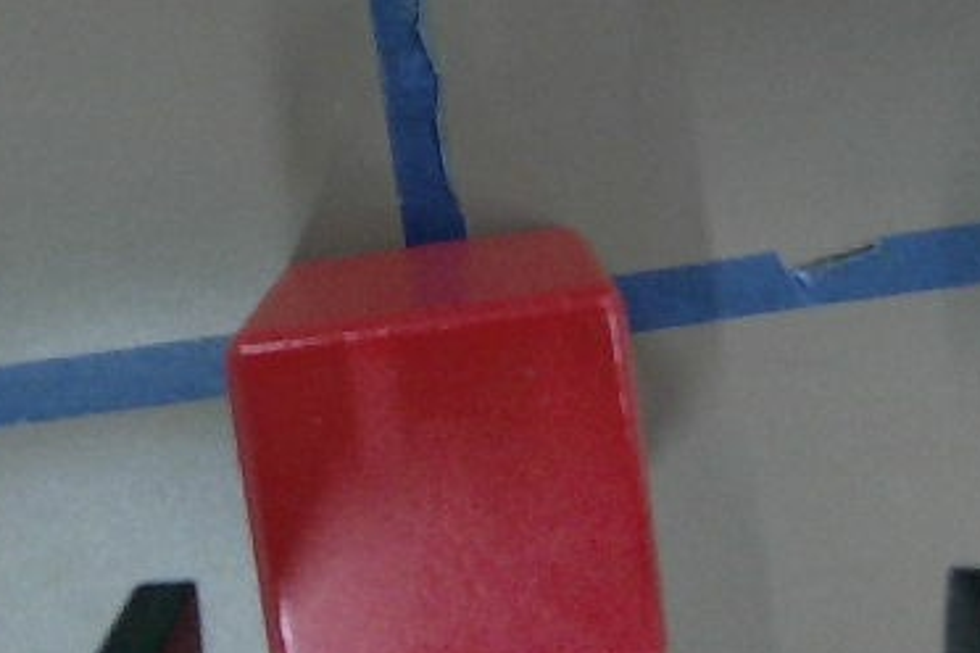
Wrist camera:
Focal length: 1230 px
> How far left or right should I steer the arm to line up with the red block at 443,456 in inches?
0.6 inches to the left
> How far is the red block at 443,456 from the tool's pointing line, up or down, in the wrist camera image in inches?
0.9 inches up
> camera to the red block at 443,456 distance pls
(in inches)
6.0 inches
